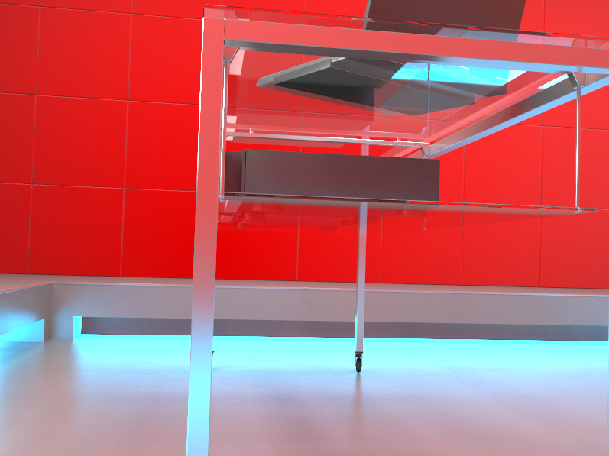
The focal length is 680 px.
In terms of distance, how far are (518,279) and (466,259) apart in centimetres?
35

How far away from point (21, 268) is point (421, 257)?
2.29 m

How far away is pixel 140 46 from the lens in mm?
3878

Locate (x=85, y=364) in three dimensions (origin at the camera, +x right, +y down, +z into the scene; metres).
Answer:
(-0.76, 0.48, 2.36)

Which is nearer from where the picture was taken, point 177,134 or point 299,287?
point 299,287

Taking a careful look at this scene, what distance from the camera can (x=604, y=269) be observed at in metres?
4.21

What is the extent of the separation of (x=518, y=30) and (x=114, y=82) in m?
3.35

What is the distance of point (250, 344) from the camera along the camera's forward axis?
3022mm

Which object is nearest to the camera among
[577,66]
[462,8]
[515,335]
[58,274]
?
[577,66]

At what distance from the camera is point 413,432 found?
1569 millimetres

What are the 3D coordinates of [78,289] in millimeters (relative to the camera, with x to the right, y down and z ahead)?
(-1003, 275, 3014)

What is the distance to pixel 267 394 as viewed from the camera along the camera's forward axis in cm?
195

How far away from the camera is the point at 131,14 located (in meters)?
3.88

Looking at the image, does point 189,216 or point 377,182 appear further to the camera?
point 189,216

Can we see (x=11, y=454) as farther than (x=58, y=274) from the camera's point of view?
No

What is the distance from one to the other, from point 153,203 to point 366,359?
68.6 inches

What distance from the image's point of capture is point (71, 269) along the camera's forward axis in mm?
3781

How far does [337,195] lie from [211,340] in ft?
1.38

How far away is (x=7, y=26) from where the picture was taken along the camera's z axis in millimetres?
3782

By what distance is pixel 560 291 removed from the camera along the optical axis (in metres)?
3.67

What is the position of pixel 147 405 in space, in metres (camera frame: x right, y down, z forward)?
(-0.41, 0.46, 1.77)

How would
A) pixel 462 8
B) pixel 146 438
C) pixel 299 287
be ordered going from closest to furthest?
pixel 462 8
pixel 146 438
pixel 299 287

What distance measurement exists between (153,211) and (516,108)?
9.73ft
